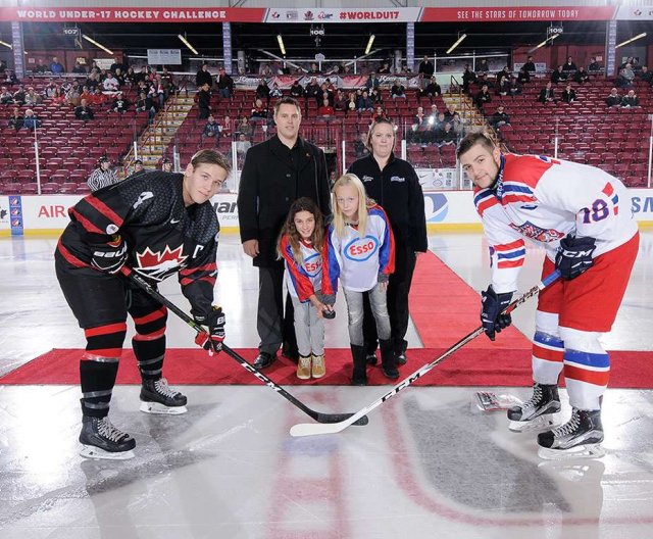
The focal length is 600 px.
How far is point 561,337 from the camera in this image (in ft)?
8.14

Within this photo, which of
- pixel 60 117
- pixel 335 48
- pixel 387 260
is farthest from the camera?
pixel 335 48

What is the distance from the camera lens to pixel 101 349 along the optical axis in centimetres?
243

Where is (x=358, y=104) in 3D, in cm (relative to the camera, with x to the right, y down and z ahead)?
(72, -371, 1342)

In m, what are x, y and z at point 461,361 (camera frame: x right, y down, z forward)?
(0.80, 0.55, 3.55)

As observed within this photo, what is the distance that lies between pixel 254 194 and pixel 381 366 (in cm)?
126

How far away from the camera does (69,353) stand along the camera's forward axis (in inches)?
149

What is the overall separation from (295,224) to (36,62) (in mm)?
24184

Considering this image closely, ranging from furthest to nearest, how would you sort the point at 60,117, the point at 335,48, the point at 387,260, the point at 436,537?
1. the point at 335,48
2. the point at 60,117
3. the point at 387,260
4. the point at 436,537

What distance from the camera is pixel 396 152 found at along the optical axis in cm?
978

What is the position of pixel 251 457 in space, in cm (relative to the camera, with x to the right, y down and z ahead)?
(-31, 77, 244)

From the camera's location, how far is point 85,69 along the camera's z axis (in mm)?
19250

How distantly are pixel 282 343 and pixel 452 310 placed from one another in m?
1.72

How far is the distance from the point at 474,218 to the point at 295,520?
8.55m

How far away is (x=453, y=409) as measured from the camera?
2.88 metres

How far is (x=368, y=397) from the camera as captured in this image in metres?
3.06

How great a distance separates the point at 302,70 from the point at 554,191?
61.3 feet

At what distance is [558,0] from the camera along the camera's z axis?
16.1m

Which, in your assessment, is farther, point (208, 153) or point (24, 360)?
point (24, 360)

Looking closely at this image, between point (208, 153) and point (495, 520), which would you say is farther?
point (208, 153)

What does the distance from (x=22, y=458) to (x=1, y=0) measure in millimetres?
16871

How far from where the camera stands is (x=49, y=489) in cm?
221
